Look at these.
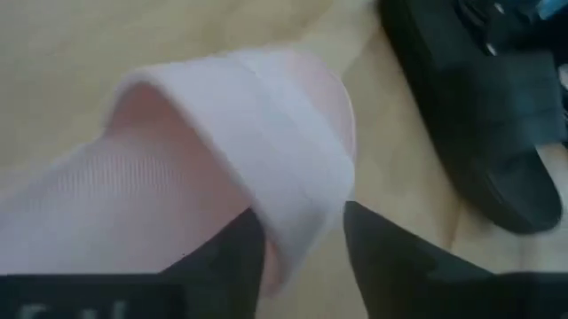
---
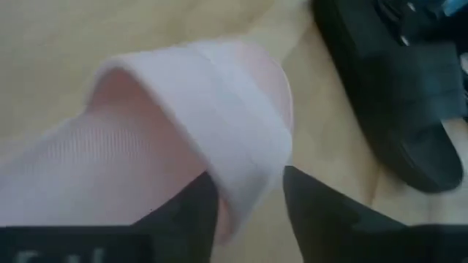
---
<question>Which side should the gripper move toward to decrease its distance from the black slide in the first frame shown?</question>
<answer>Right</answer>
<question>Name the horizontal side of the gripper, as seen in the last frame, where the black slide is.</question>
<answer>Right</answer>
